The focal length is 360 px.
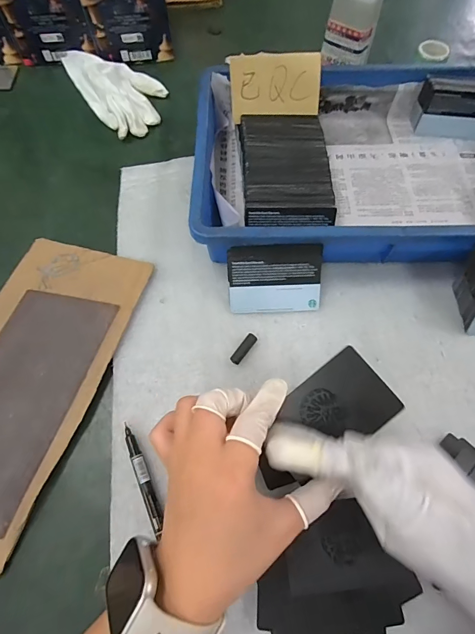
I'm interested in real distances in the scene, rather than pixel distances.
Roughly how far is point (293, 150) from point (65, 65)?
14.79 inches

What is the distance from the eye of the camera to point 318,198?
13.53 inches

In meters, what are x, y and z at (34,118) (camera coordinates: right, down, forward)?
(-0.270, -0.264, 0.479)

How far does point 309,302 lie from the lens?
1.131 feet

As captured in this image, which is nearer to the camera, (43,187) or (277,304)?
(277,304)

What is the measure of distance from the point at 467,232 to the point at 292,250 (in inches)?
5.74

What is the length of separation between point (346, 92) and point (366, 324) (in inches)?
11.50

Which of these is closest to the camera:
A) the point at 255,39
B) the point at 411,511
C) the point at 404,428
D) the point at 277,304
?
the point at 411,511

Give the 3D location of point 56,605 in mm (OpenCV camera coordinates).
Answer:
(-128, 203, 254)

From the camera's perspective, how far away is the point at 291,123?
1.266 feet

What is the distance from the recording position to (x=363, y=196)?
402mm

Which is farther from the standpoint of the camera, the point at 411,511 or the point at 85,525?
the point at 85,525

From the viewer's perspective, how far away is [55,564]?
0.264m

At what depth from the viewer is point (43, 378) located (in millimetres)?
316

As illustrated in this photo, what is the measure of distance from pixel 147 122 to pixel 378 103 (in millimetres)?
289

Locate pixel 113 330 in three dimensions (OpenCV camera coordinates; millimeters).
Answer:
(-116, 13, 338)

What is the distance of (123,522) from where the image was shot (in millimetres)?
271

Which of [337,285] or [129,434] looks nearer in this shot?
[129,434]

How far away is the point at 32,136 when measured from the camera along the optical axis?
1.532 feet

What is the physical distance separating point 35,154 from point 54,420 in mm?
346

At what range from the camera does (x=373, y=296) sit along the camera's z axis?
35.4 cm

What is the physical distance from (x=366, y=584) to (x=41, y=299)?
36.2 centimetres

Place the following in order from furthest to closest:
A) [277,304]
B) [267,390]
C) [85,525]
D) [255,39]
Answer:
1. [255,39]
2. [277,304]
3. [85,525]
4. [267,390]
